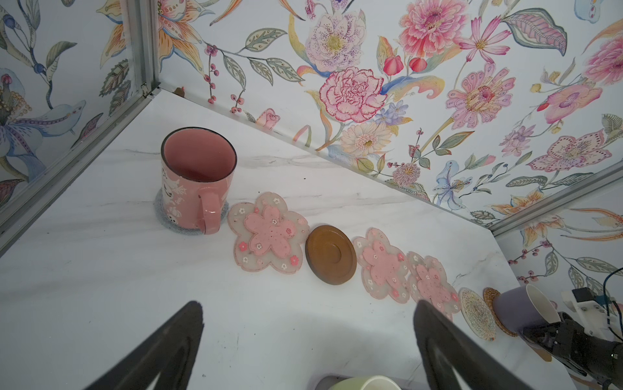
**Question:** Does the grey coaster located at (191, 232) appear on the left or right relative to the tool tip?
(1) right
(2) left
**Answer:** 2

**Question:** Fingertips: closer than 20 centimeters to the pink cup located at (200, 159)?
(1) Yes
(2) No
**Answer:** 2

**Question:** Does the pink flower coaster located at (271, 230) lie left or right of the jaws?
(1) right
(2) left
**Answer:** 2

